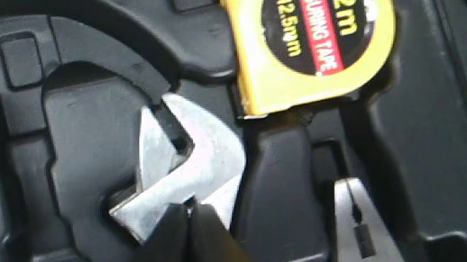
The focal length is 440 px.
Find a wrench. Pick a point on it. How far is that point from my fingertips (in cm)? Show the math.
Where the fingertips would meet: at (183, 251), depth ≈ 12.0 cm
Wrench: at (187, 172), depth ≈ 13.5 cm
Forward = object depth - fingertip depth = 13.5 - 12.0 = 1.5 cm
Right of the fingertips ≈ 0.1 cm
Down from the fingertips ≈ -2.0 cm
Distance = √(forward² + right² + down²) = √(1.5² + 0.1² + (-2.0)²) = 2.5 cm
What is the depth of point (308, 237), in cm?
14.2
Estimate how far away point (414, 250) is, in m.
0.154
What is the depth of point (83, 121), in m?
0.141
